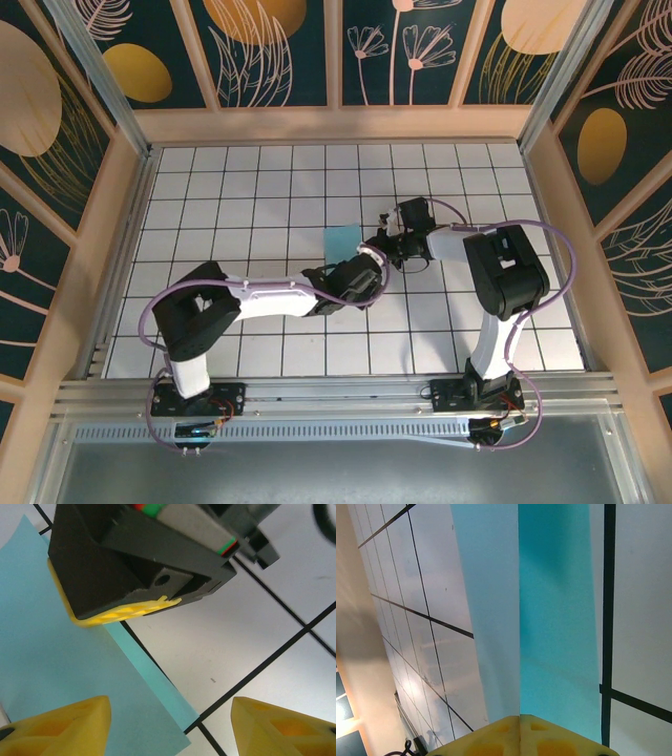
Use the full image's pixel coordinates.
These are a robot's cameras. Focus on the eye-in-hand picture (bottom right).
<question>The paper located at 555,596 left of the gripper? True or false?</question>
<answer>False.</answer>
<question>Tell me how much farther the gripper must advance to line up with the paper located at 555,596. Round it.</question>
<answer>0.03 meters in the pointing direction.</answer>
